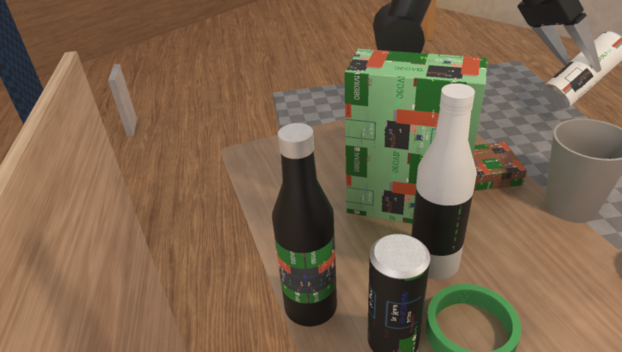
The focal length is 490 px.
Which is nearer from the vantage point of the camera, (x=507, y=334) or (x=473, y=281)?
(x=507, y=334)

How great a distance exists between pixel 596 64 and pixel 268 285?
1.261 meters

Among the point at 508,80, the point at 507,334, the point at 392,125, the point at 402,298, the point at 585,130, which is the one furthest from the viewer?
the point at 508,80

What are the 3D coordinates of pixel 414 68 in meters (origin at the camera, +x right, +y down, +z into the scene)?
(0.114, -0.119, 0.547)

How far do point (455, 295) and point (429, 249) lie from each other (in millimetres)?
55

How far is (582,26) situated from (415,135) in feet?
1.182

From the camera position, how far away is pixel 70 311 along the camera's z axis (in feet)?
2.250

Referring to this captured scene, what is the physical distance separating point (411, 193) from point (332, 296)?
178mm

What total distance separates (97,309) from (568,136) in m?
0.743

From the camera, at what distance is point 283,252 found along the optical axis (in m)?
0.477

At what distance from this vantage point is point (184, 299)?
1696 mm

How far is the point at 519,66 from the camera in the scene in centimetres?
100.2

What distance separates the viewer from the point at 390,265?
423 millimetres

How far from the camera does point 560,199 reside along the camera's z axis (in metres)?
0.630

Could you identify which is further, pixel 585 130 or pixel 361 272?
pixel 585 130

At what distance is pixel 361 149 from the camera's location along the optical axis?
60.6 cm

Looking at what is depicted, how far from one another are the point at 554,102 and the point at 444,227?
416 millimetres

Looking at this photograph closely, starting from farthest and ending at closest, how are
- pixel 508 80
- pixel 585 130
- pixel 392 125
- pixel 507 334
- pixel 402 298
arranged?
pixel 508 80, pixel 585 130, pixel 392 125, pixel 507 334, pixel 402 298

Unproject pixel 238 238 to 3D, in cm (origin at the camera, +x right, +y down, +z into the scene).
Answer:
(-28.1, 24.4, 191.8)

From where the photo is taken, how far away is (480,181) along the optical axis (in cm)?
69.0

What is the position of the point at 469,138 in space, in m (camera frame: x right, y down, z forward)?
(0.178, -0.042, 0.553)

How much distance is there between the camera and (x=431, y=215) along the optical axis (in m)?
0.523

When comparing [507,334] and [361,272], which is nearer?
[507,334]
